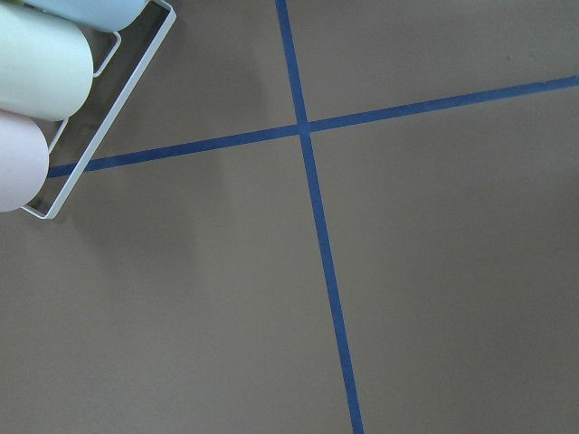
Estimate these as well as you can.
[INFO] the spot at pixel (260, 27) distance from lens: 0.40 m
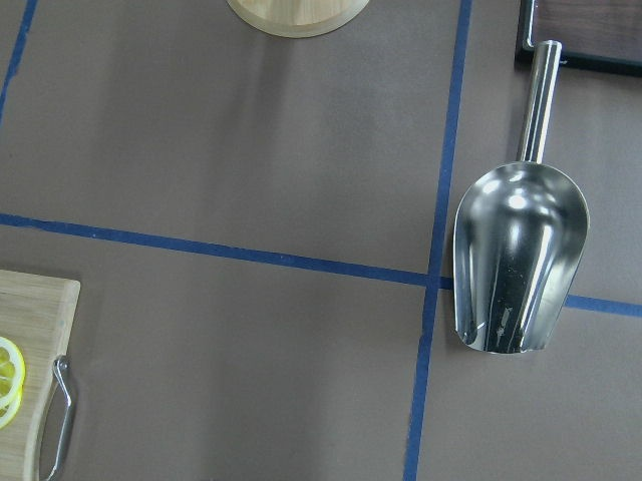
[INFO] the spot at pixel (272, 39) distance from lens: 0.42 m
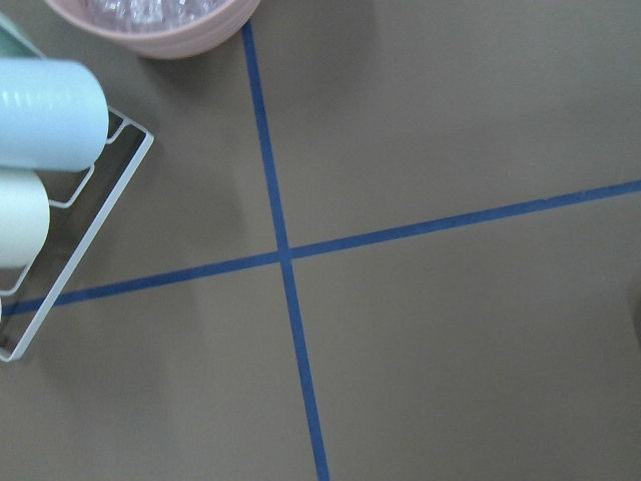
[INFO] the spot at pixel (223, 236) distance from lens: 0.42 m
